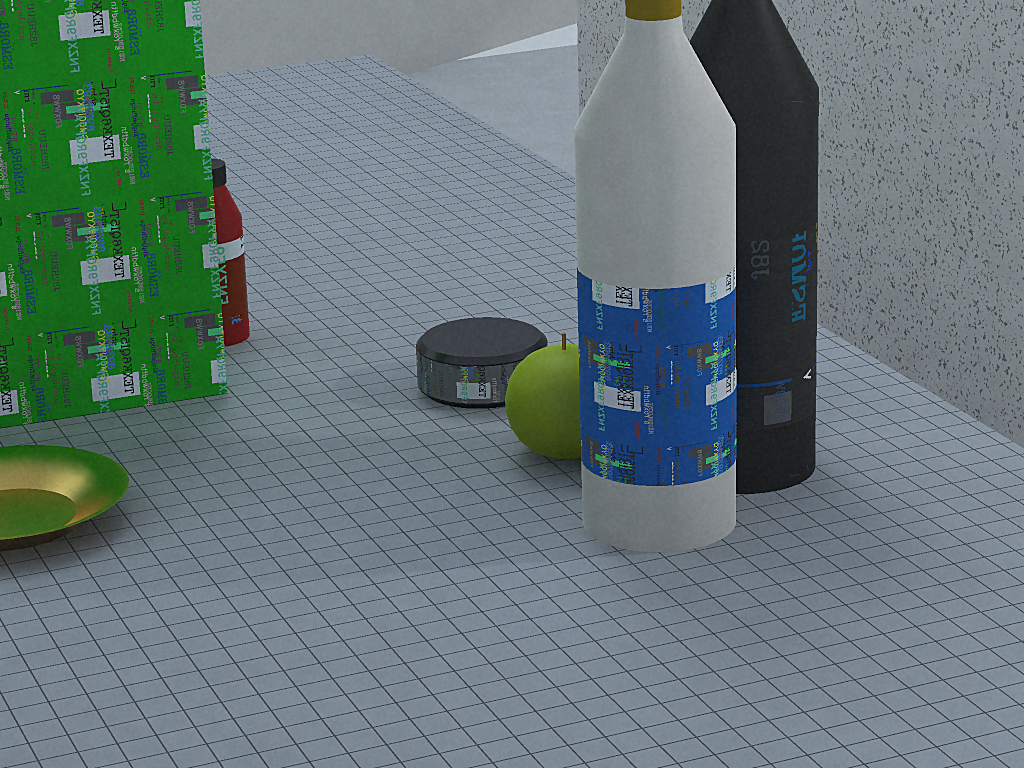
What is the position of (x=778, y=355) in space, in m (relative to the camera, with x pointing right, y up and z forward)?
(0.153, 0.016, 1.573)

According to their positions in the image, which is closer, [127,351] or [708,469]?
[708,469]

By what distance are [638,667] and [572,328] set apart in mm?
523

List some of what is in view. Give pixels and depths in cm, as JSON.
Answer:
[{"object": "bottle", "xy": [656, 293], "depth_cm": 147.2}]

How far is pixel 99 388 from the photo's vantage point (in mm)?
1749

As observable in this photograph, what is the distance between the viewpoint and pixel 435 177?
2240 millimetres

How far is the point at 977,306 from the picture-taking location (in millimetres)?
2109

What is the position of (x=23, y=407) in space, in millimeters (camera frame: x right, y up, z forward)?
(-310, -15, 1735)

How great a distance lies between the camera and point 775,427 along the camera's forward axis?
5.211ft

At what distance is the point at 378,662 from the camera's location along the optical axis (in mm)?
1407

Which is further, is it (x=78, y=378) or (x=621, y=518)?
(x=78, y=378)

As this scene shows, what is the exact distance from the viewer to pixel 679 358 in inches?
58.52

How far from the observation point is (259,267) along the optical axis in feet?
6.66

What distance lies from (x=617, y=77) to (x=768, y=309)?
183 millimetres

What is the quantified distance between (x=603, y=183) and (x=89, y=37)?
387 mm

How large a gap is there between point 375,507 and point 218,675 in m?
0.23

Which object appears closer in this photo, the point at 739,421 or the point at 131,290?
the point at 739,421

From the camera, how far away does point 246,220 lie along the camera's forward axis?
7.030ft
